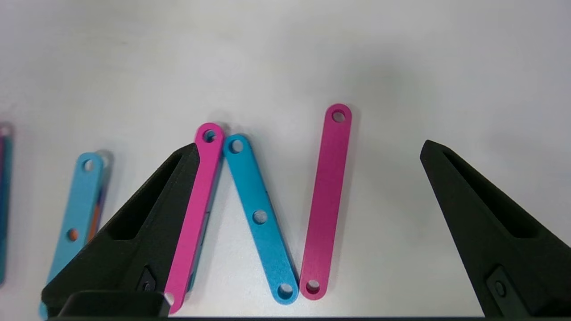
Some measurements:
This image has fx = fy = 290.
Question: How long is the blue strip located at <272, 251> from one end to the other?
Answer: I'd guess 11.7 cm.

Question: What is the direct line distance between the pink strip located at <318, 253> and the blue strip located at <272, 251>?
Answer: They're about 3.0 cm apart.

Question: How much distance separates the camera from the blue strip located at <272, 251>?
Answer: Around 19.0 cm.

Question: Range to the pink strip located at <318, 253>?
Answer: Depth: 18.6 cm.

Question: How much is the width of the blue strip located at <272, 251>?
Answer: Somewhere near 1.8 cm.

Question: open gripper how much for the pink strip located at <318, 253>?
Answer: 1.8 cm, roughly.

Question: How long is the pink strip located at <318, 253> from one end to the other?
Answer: 12.8 cm end to end.

